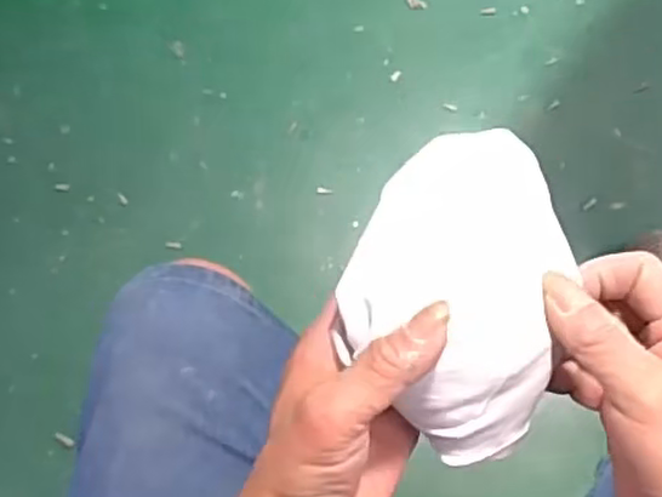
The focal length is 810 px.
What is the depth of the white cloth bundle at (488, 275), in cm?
35.3
